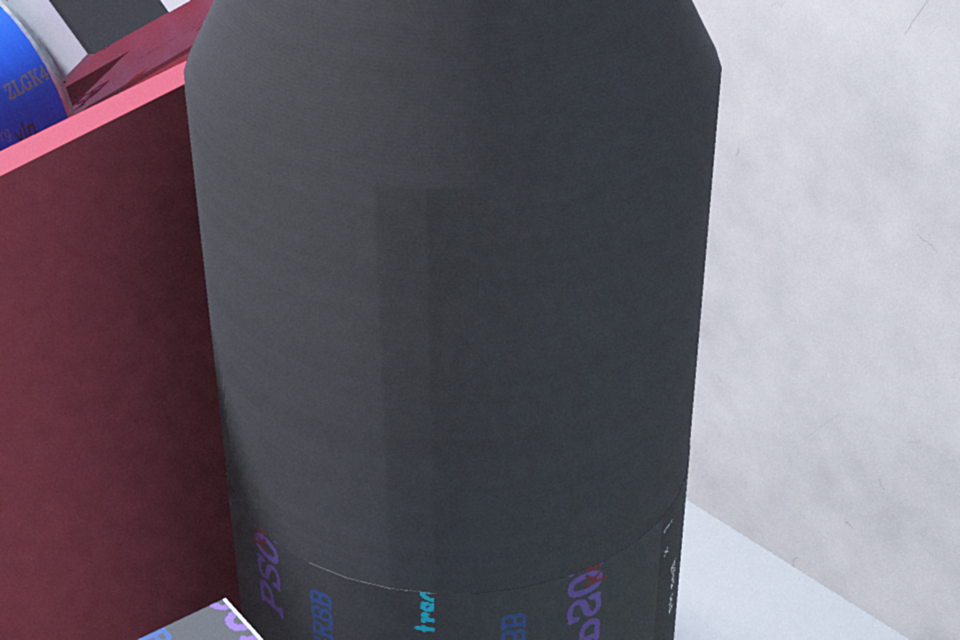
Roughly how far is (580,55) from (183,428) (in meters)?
0.128

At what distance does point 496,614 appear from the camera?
282mm

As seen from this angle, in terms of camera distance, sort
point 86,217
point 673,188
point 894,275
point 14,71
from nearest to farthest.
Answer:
point 673,188, point 86,217, point 14,71, point 894,275

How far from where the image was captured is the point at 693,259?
27.1cm

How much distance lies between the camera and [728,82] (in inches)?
31.94

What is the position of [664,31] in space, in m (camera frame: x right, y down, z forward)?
(0.028, -0.044, 0.250)

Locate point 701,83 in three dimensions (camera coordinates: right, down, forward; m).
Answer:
(0.034, -0.037, 0.257)

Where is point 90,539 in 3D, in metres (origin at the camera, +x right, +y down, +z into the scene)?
(-0.074, 0.042, 0.313)

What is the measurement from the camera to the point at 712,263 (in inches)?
34.18

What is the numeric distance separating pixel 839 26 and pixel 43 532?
535 mm

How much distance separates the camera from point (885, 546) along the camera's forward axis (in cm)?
85.1

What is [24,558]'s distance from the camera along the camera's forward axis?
300 millimetres

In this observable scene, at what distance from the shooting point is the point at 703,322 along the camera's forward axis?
89.1cm

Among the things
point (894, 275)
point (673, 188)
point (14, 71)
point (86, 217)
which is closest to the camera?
point (673, 188)

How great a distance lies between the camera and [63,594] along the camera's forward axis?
0.312m

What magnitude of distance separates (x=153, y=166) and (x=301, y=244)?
58 mm

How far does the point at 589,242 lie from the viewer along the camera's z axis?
24.7cm

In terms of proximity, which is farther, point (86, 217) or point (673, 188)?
point (86, 217)

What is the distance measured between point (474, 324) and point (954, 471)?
0.598 meters

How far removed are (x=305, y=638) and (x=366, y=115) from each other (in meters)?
0.106

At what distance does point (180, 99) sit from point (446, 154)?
78mm

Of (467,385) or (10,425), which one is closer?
(467,385)

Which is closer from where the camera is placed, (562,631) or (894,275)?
(562,631)
